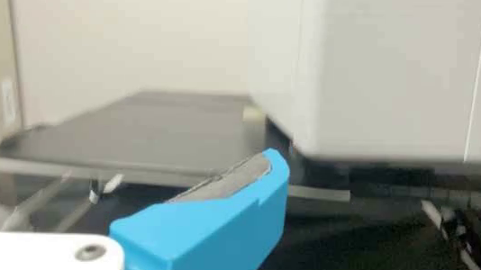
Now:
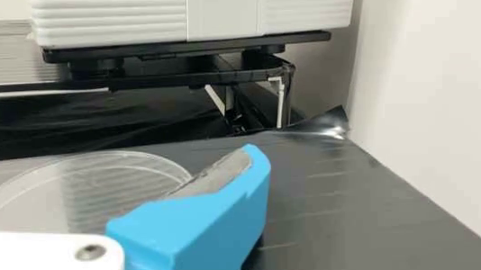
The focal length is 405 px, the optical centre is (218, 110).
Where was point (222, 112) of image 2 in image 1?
[437, 224]
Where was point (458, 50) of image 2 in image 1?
out of view
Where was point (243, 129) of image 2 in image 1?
[469, 246]
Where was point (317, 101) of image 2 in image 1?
out of view
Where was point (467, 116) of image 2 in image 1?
out of view
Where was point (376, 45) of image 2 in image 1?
out of view
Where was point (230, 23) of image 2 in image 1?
out of view
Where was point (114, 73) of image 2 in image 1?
[356, 180]
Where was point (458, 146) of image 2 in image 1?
out of view
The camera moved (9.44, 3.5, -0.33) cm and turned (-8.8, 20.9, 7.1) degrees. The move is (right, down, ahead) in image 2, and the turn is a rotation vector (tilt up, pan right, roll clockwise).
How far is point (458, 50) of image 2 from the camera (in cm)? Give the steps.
Same point in image 1: out of view, so can't triangulate
Depth ~ 33.8 cm
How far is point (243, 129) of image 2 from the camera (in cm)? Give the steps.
Same point in image 1: (469, 246)
Lens distortion: small
With the camera's turn undone = (469, 246) rotated by (8.8, -20.9, -7.1) degrees = (300, 148)
Disparity in x = 300 - 243 = 57 px
Pixels from centre = 300 - 218 = 82 px
Depth = (focal length * move right - pixels from centre * move ahead) / disparity = (405 * 9.44 - 82 * (-0.33)) / 57 = (3823.2 - (-27.06)) / 57 = 3850.26 / 57 = 67.5 cm
